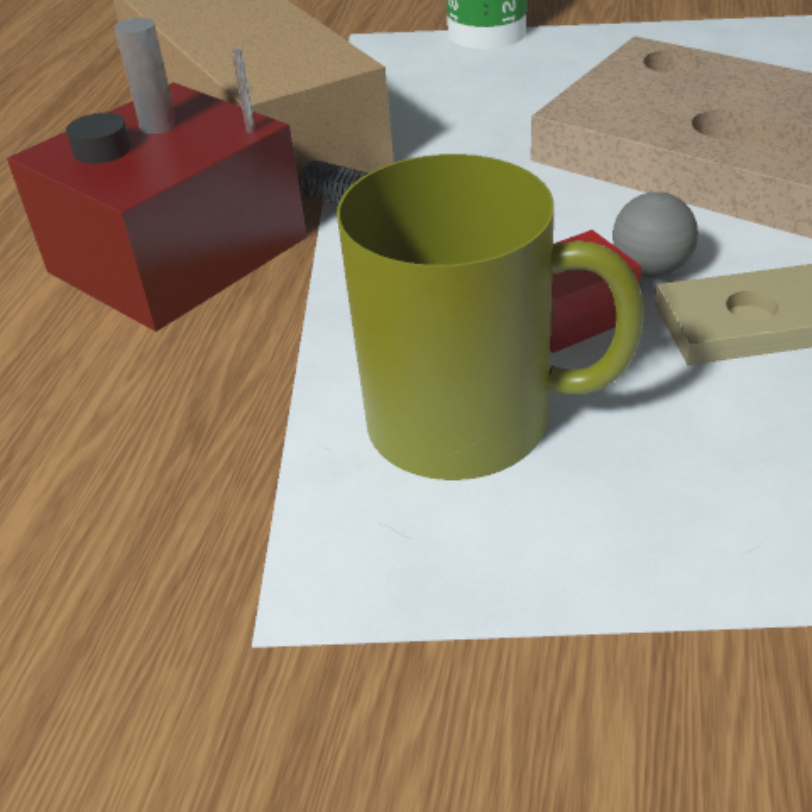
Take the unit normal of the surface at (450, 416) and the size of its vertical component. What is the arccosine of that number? 89 degrees
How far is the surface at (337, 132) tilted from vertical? 0 degrees
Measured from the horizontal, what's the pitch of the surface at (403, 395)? 89 degrees
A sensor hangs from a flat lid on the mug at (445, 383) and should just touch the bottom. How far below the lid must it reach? 9.5 centimetres
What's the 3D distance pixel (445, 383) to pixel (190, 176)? 17.4 centimetres
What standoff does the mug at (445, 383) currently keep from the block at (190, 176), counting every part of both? 11.1 centimetres
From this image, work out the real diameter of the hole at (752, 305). 2.3 centimetres
